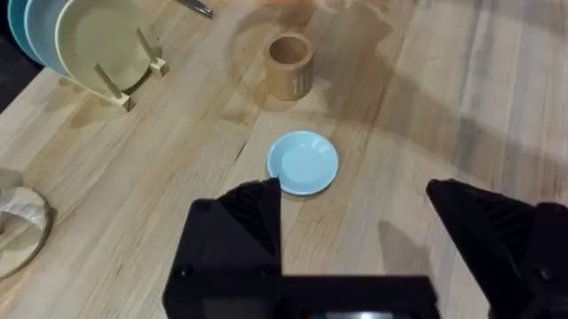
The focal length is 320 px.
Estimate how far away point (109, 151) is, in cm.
38.5
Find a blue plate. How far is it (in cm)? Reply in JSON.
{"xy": [303, 162], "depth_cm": 36.5}
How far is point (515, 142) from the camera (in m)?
0.371
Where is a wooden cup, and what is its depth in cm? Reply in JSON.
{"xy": [288, 51], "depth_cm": 39.5}
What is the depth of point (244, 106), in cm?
40.7
